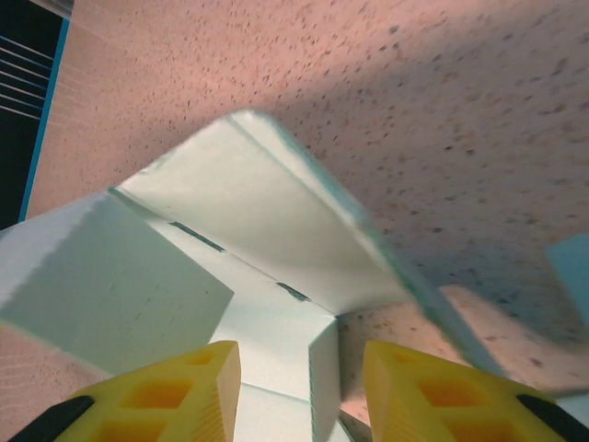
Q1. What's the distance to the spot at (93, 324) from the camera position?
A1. Its depth is about 3 inches.

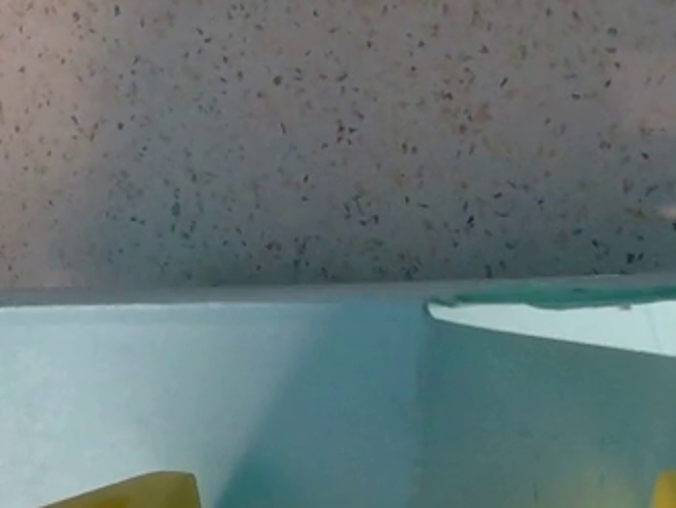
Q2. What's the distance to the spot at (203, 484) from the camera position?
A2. Its depth is about 4 inches.

